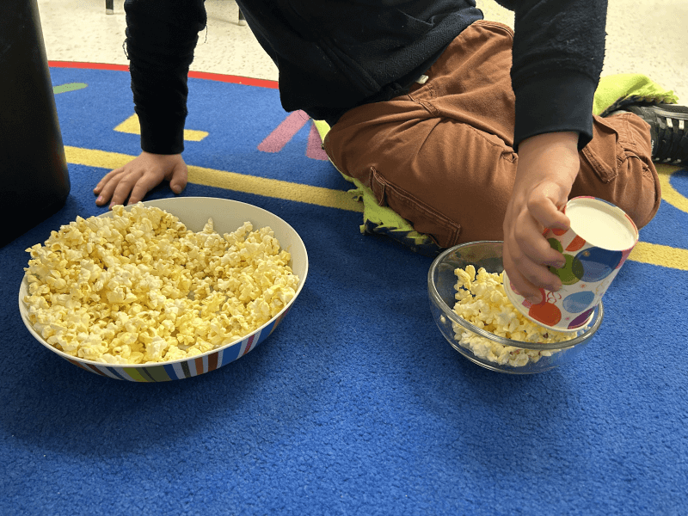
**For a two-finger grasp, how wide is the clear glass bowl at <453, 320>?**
0.155 m

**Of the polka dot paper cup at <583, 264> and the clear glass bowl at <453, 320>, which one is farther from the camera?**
the clear glass bowl

